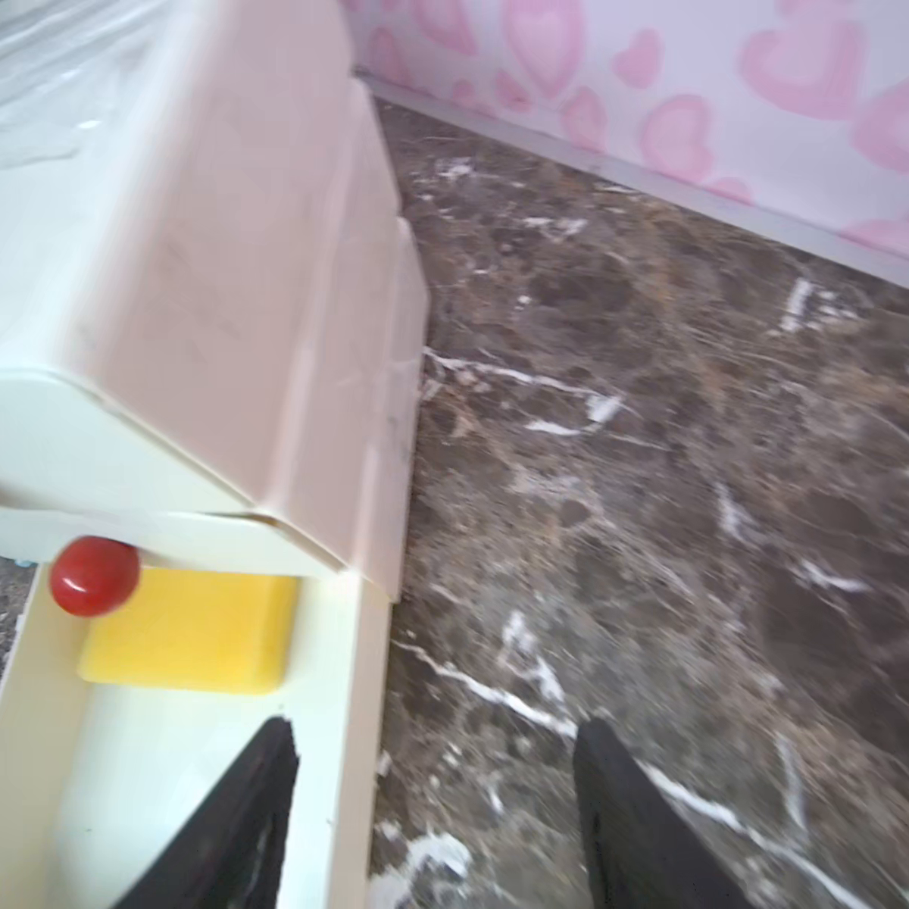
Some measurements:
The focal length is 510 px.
1. If you push the yellow sponge sideways from its left side, as seen from the camera, does it move away from the gripper or toward the gripper?
1: away from the gripper
2: toward the gripper
2
2. Which vertical rule-of-thirds line is the yellow sponge farther from: right or left?
1: left
2: right
2
3. Sweeping your eyes across from the right edge, would the bottom drawer at (98, 762) be seen after or before the midpoint?
1: after
2: before
1
